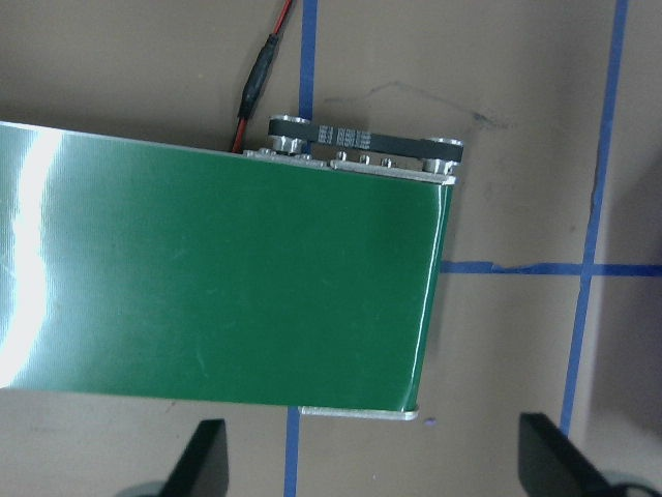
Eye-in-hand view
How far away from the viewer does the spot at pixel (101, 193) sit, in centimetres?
About 27.4 centimetres.
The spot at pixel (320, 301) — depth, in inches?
About 11.9 inches.
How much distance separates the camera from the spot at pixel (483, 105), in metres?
About 0.364 metres.
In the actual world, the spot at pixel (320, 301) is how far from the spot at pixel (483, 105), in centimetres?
About 19.8 centimetres.
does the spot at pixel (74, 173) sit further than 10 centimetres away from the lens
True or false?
True.
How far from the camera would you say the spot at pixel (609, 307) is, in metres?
About 0.413 metres.
